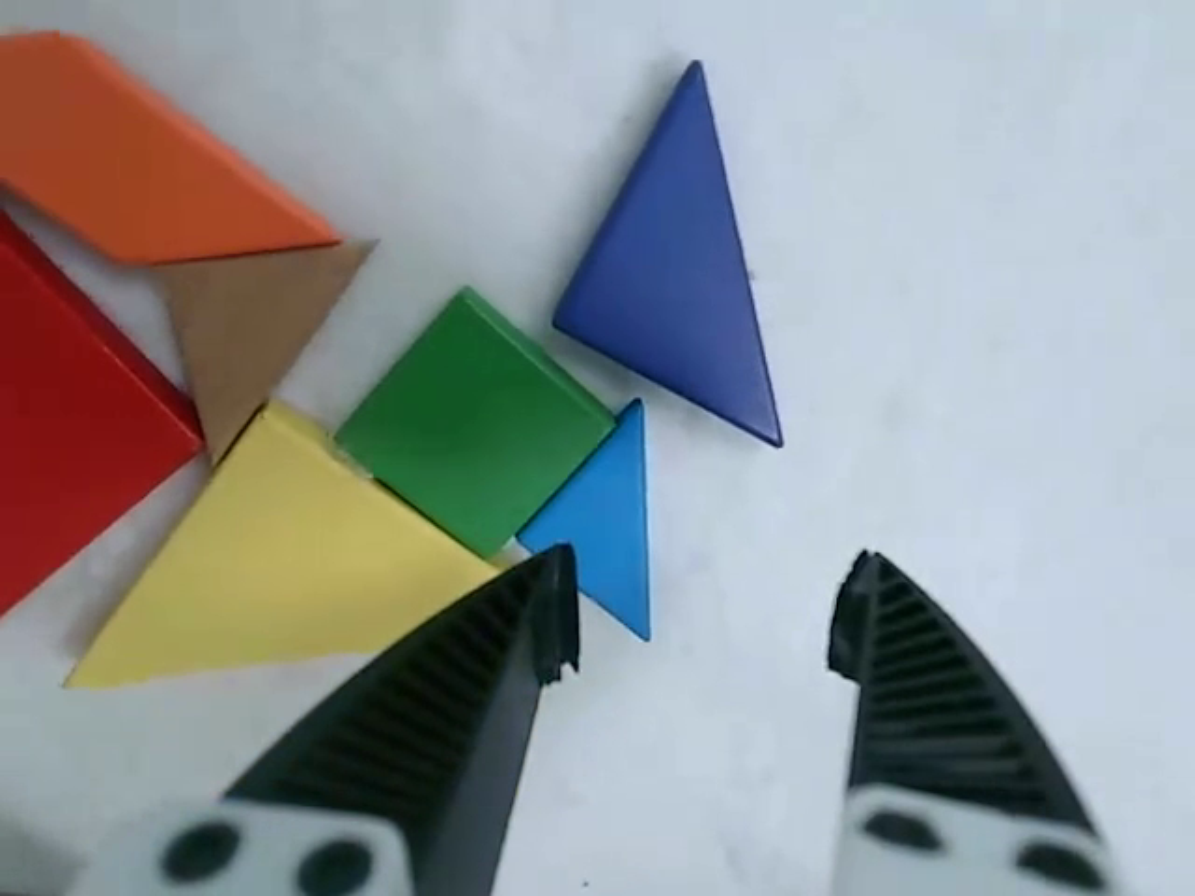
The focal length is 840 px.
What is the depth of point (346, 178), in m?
0.14
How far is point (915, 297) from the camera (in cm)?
15.6
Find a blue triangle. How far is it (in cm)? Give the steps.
Pixel: (658, 297)
Endpoints: (566, 291), (742, 252)
Size in pixels = √((742 − 566)² + (291 − 252)²) = 180 px
True size ≈ 3.1 cm
Distance from the camera = focal length × true size / size in pixels = 840 × 3.1 / 180 = 14.5 cm
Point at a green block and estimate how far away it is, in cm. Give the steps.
Pixel: (475, 428)
Endpoints: (399, 361), (549, 493)
Size in pixels = √((549 − 399)² + (493 − 361)²) = 200 px
True size ≈ 3.5 cm
Distance from the camera = focal length × true size / size in pixels = 840 × 3.5 / 200 = 14.7 cm
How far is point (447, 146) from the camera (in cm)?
14.2
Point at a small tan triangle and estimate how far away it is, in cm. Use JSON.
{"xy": [247, 312], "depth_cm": 14.2}
